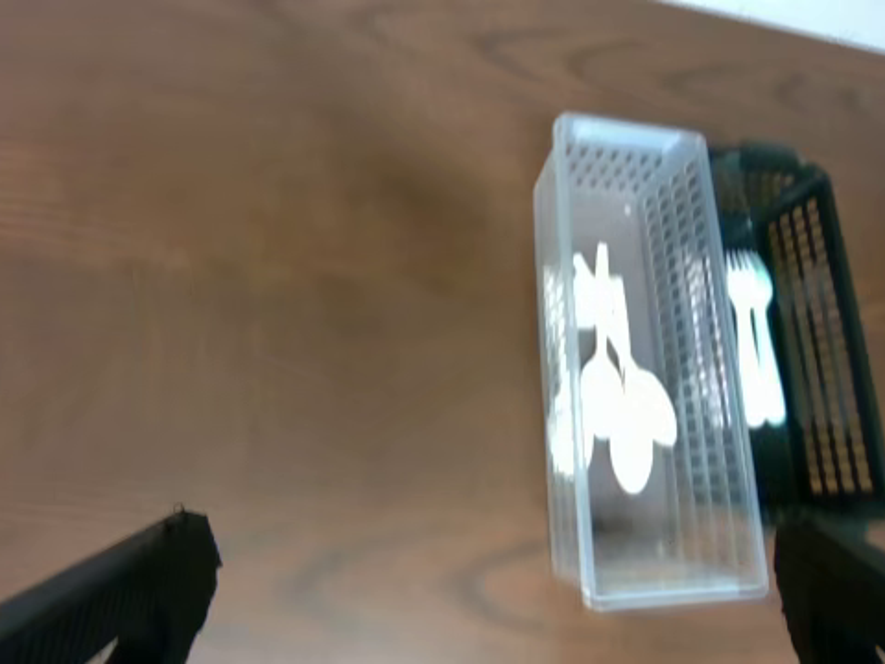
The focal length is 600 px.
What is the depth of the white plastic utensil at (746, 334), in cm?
54.5
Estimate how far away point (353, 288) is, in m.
0.460
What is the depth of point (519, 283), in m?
0.498
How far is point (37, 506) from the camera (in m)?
0.369
